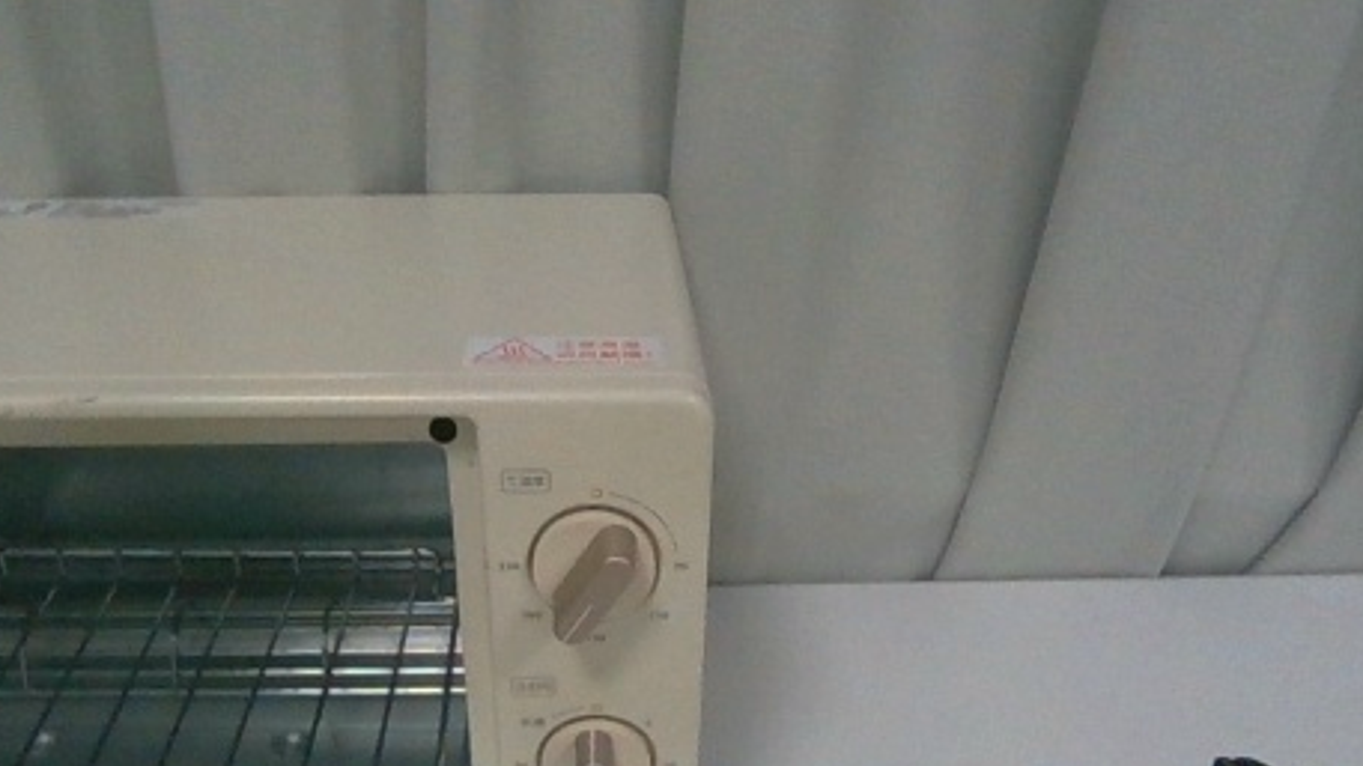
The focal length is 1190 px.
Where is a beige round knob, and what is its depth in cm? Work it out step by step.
Location: (592, 558)
Endpoints: (542, 592), (652, 537)
Apparent size = √((652 − 542)² + (592 − 537)²) = 123 px
Actual size ≈ 3.5 cm
Distance from the camera = focal length × actual size ÷ apparent size = 1190 × 3.5 ÷ 123 = 33.9 cm
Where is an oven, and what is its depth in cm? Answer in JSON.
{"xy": [49, 523], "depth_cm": 52.5}
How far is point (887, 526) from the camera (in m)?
0.58
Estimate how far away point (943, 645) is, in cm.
56.1
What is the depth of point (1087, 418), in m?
0.53
